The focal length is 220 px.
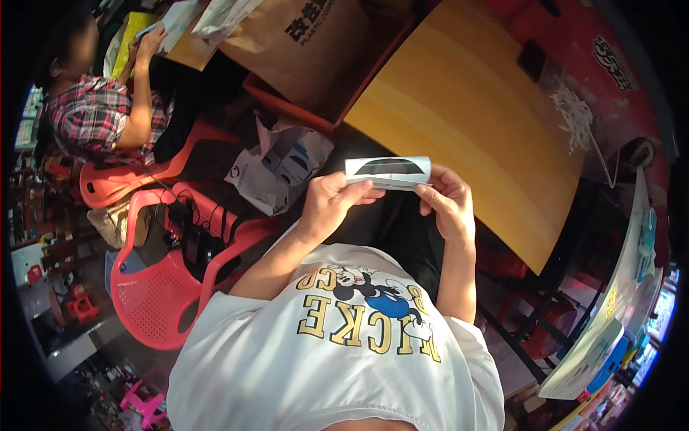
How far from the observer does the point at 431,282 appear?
0.435 meters

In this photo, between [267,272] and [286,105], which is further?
[286,105]

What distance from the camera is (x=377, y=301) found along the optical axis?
0.272 meters

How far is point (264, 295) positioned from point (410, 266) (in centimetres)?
29.7

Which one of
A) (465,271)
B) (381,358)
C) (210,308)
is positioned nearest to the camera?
(381,358)

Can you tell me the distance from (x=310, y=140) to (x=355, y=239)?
0.346 meters

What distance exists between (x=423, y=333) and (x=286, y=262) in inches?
8.36

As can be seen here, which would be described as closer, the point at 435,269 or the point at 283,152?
the point at 435,269

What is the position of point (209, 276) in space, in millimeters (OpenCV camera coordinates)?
(-366, 165, 483)

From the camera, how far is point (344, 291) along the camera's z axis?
0.277 m

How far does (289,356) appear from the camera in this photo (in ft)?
0.573

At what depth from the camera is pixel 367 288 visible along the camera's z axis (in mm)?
296

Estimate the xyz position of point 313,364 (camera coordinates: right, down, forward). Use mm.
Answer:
(-32, 142, 172)

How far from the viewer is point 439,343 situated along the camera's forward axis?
242 millimetres

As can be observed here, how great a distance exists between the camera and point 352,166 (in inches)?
11.31

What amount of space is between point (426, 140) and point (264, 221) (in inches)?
24.65

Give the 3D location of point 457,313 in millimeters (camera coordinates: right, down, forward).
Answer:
(197, 180, 334)

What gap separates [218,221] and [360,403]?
71.1cm

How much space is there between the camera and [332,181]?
0.925 feet

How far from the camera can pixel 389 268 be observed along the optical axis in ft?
1.293

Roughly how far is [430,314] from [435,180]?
199mm

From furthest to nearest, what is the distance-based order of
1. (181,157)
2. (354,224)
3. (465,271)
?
(181,157) → (354,224) → (465,271)

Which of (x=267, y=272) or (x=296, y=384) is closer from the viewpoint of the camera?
(x=296, y=384)
